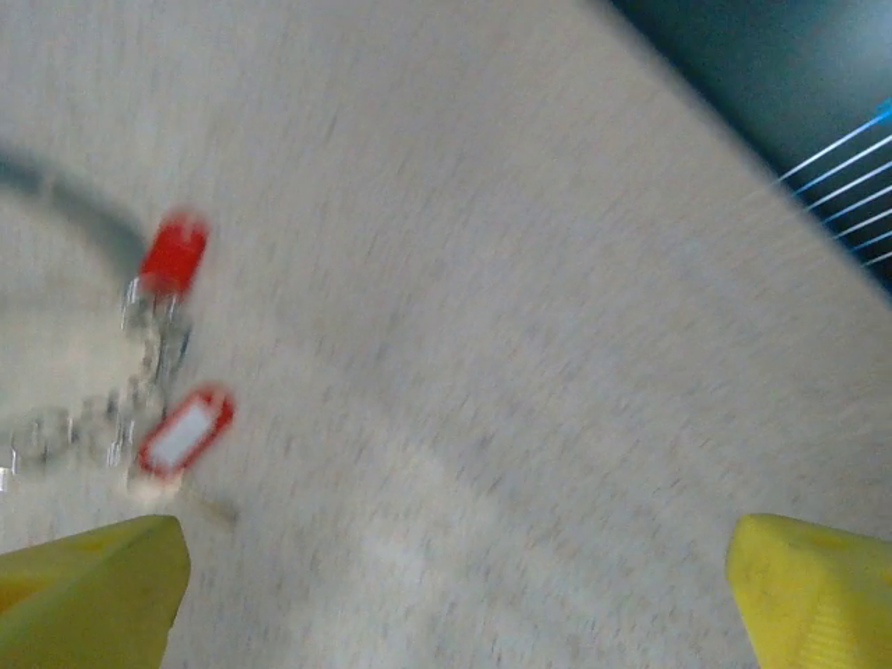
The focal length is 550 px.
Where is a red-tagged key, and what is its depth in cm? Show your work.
Location: (197, 424)
Edge pixels: (170, 413), (205, 449)
Size in the image = √((205 - 170)² + (449 - 413)²) = 50 px
Physical size ≈ 2.3 cm
Distance from the camera = focal length × physical size / size in the image = 550 × 2.3 / 50 = 25.3 cm
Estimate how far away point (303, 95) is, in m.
0.318
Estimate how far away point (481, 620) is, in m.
0.271
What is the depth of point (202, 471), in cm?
24.6
